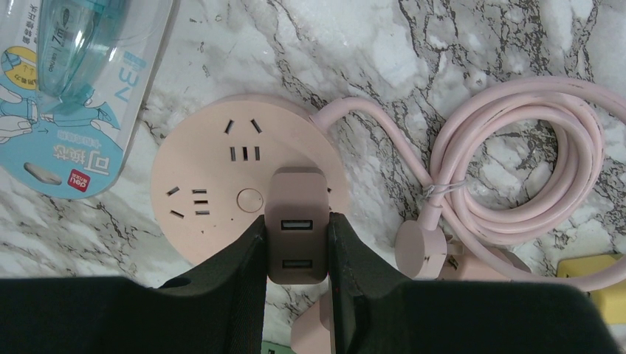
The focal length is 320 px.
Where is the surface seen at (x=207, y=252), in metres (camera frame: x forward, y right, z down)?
(0.185, -0.063, 0.042)

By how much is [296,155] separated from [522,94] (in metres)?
0.123

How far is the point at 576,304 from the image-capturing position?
0.109 feet

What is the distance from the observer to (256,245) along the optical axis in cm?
10.4

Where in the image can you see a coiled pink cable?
[517, 162]

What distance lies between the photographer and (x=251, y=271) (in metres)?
0.082

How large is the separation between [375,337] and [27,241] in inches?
10.29

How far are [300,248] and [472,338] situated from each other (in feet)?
0.333

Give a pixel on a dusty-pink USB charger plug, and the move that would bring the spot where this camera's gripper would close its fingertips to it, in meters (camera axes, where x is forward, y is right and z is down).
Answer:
(297, 222), offset (-0.020, 0.000, -0.002)

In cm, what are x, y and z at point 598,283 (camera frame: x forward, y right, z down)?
(14.7, 13.1, 4.8)

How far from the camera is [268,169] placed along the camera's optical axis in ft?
0.555

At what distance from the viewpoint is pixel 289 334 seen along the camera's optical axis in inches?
9.61

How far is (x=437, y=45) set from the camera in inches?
6.98

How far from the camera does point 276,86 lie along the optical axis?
0.601 feet

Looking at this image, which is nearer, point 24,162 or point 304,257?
point 304,257

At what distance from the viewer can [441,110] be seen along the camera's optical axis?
0.189 m

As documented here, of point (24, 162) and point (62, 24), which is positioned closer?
point (62, 24)

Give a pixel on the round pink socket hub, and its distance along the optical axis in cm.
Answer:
[215,184], 17.2 cm

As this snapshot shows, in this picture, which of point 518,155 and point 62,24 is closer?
point 62,24

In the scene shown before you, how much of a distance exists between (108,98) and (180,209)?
77 millimetres
